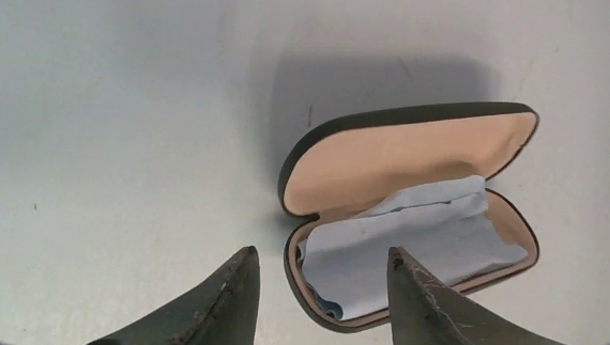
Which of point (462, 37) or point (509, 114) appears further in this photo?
point (462, 37)

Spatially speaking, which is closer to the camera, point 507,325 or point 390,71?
point 507,325

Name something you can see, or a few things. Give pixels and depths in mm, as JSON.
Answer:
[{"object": "loose blue cloth", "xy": [360, 257], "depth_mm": 237}, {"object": "open case", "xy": [407, 214], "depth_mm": 252}]

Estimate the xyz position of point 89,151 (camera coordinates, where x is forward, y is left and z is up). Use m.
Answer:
(0.192, 0.088, 0.008)

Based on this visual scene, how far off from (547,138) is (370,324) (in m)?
0.208

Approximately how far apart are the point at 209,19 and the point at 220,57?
0.016m

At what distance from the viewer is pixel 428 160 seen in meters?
0.249

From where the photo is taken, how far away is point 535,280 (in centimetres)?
34.4

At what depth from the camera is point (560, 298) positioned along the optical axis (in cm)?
36.2

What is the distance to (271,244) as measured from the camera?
0.769 feet

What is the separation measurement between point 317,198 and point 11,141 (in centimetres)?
12.9

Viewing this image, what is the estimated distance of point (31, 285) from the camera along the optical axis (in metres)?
0.186

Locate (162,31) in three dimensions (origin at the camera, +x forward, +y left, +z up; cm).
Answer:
(20.2, 6.0, 5.9)

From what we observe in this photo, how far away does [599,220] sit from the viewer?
1.240ft

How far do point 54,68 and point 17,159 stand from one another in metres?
0.038

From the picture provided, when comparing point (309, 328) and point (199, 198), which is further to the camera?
point (309, 328)

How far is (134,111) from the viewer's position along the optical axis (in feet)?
0.653

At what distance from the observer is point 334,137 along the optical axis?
20.8cm
